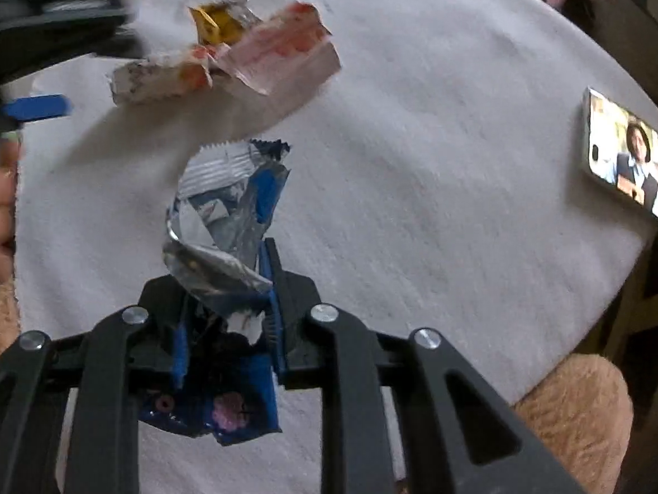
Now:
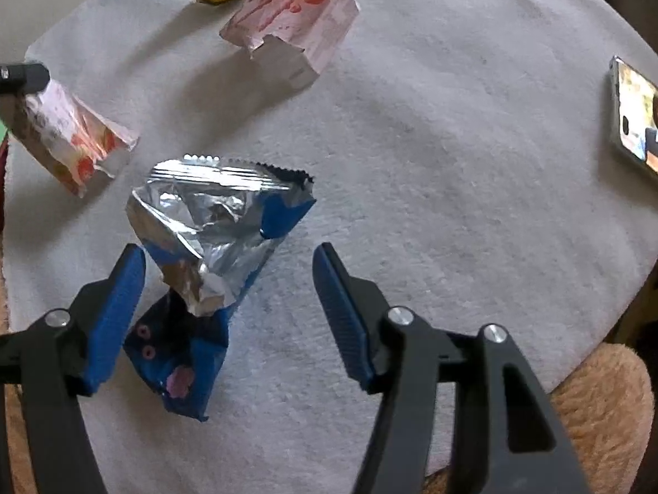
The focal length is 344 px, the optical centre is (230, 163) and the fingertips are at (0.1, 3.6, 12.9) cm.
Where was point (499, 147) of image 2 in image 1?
[472, 180]
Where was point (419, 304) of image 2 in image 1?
[398, 320]
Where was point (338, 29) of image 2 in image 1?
[326, 74]
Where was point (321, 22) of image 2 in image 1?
[310, 66]
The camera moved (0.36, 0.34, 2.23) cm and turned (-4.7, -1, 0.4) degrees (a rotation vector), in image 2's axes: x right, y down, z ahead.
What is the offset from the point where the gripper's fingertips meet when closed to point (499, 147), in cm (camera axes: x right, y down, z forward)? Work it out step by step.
Match in image 1: (472, 180)
Lens distortion: too large to triangulate
Estimated depth ≈ 13.4 cm
Right of the camera ≈ 13.5 cm
Down from the camera ≈ -0.8 cm
Offset = (right, down, depth) − fingertips = (13.5, -0.8, 13.4) − (0.1, 3.6, 12.9) = (13.4, -4.4, 0.5) cm
Would the fingertips close on that exact spot? no
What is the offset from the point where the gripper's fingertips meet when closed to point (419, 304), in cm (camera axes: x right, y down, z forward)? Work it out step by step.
Match in image 1: (398, 320)
Lens distortion: too large to triangulate
Estimated depth ≈ 12.2 cm
Right of the camera ≈ 8.1 cm
Down from the camera ≈ 6.0 cm
Offset = (right, down, depth) − fingertips = (8.1, 6.0, 12.2) − (0.1, 3.6, 12.9) = (8.0, 2.4, -0.7) cm
Would the fingertips close on that exact spot? no
